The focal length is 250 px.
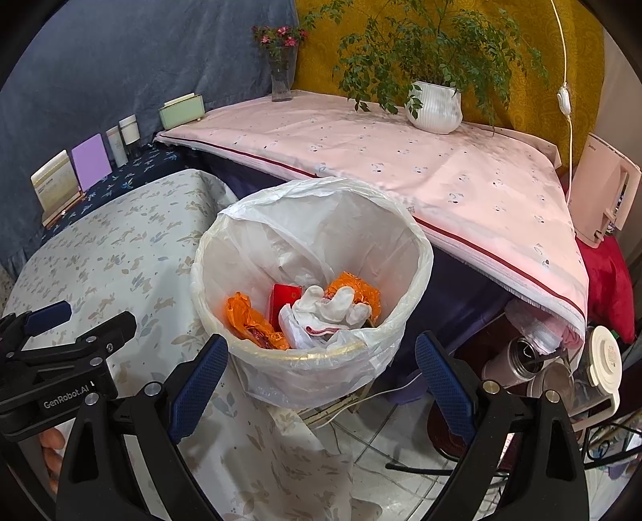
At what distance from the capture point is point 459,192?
0.971ft

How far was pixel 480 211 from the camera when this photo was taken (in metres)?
0.26

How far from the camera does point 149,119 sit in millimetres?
749

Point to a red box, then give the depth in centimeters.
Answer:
[285, 299], 37.3 centimeters

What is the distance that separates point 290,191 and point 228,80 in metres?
1.06

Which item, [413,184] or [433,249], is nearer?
[433,249]

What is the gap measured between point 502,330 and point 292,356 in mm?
487

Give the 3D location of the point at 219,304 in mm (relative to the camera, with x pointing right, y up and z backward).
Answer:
(-108, -37, -245)

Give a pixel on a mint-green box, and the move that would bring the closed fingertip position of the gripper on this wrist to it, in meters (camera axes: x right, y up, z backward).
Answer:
(183,108), offset (-0.552, 0.674, -0.583)

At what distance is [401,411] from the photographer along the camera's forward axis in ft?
2.51

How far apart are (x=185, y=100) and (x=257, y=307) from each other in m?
0.91

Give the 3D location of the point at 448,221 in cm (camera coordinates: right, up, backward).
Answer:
(14.2, 5.4, -25.1)

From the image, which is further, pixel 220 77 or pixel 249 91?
pixel 249 91

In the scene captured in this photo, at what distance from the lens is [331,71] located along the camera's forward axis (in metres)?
0.86

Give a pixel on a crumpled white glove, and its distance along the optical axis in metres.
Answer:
(331,307), 0.301 metres

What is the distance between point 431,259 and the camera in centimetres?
21.3

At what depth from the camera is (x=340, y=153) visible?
380mm

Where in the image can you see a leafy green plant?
[438,57]

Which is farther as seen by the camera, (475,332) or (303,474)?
(475,332)

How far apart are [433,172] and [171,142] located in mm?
847

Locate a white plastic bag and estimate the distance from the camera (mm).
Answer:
(249, 224), 311 mm

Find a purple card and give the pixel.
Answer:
(91, 160)

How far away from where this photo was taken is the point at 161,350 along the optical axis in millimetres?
181
